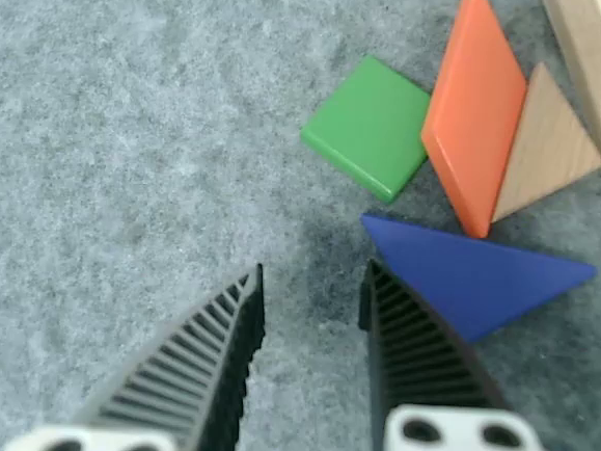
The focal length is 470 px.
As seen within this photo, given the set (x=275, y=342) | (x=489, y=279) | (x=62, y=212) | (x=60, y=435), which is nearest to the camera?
(x=60, y=435)

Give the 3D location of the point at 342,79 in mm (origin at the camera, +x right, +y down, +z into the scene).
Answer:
(13, -46, 149)

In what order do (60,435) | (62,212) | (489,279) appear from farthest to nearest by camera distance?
(62,212) > (489,279) > (60,435)

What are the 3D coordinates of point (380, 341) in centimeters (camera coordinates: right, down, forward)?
(1.7, 2.4, 10.1)

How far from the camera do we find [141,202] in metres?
0.159

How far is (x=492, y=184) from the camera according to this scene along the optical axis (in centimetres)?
12.5

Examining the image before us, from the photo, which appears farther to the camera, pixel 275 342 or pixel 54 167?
pixel 54 167

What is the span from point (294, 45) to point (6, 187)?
0.116 metres

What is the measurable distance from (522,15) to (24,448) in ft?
0.521

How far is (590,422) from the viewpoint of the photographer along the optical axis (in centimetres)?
12.4

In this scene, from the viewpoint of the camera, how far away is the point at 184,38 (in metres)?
0.163

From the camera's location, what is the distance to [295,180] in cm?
14.8

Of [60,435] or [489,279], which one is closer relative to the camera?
[60,435]

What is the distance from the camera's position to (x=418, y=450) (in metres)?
0.072

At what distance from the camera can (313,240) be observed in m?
0.144

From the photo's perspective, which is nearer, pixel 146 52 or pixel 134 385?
pixel 134 385

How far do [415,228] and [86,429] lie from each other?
0.294ft

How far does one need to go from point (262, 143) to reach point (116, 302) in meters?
0.071

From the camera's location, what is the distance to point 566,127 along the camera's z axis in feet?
0.411

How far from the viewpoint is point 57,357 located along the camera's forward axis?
15.8cm

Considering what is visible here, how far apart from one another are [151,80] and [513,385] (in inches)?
5.81

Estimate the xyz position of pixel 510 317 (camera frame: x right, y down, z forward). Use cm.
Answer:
(5.3, 2.3, 12.1)

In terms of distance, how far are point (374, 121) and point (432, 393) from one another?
0.075 metres
